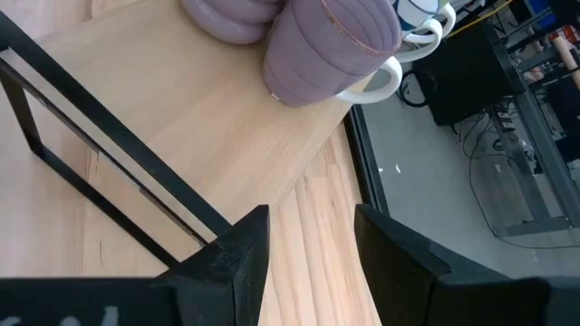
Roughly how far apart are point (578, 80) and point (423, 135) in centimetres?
96.1

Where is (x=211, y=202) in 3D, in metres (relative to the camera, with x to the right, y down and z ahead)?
(-0.056, 0.027, 0.214)

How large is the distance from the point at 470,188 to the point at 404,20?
99.05 inches

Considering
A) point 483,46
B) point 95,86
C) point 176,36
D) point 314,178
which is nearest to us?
point 95,86

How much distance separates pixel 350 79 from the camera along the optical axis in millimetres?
223

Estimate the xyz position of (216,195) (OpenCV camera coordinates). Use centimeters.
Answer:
(-5.3, 2.2, 21.8)

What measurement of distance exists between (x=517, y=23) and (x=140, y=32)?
3.19 metres

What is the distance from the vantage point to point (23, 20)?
321 mm

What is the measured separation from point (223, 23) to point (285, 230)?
270 mm

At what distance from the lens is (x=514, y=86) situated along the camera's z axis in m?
1.97

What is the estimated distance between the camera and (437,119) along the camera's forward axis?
2.38 metres

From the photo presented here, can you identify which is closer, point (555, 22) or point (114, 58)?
point (114, 58)

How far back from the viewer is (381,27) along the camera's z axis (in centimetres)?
23.6

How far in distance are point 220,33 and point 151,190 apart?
0.469 feet

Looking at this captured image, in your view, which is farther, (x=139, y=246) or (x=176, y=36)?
(x=139, y=246)

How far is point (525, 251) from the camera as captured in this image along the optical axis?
244.6cm

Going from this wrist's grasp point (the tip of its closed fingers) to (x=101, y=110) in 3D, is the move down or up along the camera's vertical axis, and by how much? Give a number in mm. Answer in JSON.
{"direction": "up", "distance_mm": 50}

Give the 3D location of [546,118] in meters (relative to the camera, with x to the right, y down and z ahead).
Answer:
(1.902, -0.347, 2.140)

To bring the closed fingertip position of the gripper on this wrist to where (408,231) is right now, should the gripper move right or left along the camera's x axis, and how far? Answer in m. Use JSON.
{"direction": "right", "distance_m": 0.023}

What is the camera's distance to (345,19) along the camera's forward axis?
0.822 ft

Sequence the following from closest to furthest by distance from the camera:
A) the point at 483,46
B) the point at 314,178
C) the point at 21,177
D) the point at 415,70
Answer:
the point at 21,177 < the point at 314,178 < the point at 483,46 < the point at 415,70

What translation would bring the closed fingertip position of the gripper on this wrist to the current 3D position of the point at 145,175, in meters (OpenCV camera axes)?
(-0.102, -0.012, 0.079)

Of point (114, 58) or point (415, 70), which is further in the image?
point (415, 70)

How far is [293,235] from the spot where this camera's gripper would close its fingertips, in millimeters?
311

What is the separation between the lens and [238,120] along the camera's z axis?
25.0 centimetres

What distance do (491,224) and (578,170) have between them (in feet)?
2.15

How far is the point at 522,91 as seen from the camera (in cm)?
198.8
